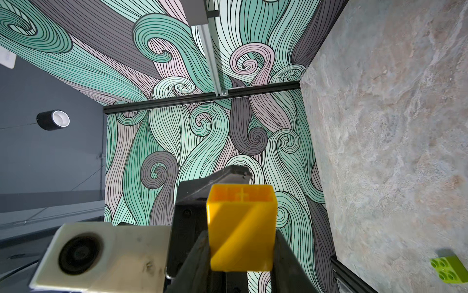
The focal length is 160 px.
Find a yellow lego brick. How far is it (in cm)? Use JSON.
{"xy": [241, 205], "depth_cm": 9.0}
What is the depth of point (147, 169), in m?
0.77
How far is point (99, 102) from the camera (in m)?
0.78
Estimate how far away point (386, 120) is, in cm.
34.2
